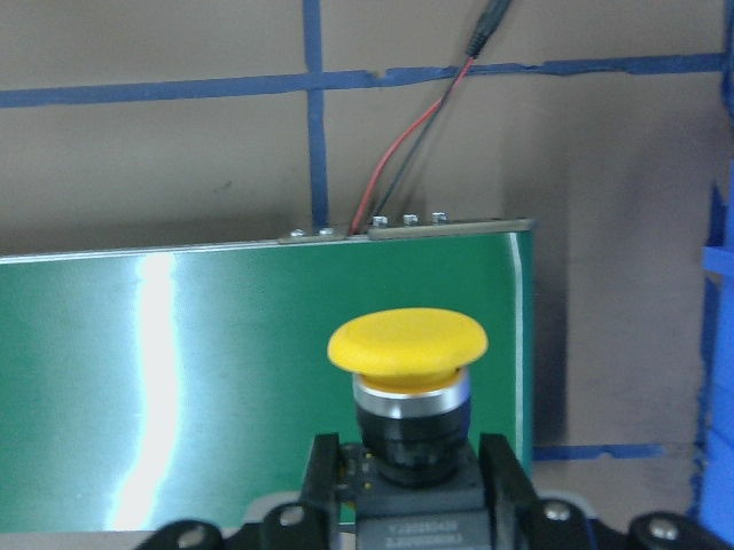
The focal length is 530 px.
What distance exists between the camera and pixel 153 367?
273mm

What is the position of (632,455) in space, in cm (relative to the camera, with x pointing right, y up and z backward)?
(17.2, -11.8, -34.8)

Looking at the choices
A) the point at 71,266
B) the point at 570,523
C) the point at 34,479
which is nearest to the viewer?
the point at 570,523

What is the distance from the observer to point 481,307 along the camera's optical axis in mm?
261

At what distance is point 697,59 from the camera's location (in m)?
0.30

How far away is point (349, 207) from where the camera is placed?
0.33 m

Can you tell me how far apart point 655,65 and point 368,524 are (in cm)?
30.8

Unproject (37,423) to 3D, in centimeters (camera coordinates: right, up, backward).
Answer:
(-17.5, -7.8, -28.0)

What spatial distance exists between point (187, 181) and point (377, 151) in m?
0.12

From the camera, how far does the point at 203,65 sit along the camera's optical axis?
12.36 inches

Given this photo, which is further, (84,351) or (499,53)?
(499,53)

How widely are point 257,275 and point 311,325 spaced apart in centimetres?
3.6

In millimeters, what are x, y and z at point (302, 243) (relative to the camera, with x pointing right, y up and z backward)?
(-33, 15, -259)

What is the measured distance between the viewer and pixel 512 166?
0.32 m

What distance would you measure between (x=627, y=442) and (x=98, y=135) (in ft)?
1.27

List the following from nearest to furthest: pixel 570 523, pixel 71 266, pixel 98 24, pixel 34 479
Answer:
pixel 570 523, pixel 71 266, pixel 34 479, pixel 98 24

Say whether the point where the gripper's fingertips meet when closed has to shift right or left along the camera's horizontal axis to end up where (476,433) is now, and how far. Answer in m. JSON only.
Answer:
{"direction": "right", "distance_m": 0.043}

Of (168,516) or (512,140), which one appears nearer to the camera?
(168,516)

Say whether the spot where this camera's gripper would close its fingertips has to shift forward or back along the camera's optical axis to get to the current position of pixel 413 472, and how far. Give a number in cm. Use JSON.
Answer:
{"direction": "back", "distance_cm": 2.1}

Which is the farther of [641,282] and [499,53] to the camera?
[641,282]

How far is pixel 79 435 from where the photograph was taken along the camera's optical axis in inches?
11.05

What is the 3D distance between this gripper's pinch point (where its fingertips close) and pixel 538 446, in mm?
220

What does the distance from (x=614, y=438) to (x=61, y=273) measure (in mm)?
340

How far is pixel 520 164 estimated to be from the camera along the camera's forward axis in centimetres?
31.8

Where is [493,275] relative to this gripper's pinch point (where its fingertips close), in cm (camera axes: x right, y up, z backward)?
(4.8, 5.7, -9.7)

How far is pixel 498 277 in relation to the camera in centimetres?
25.8

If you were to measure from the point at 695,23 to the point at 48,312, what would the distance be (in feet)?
1.26
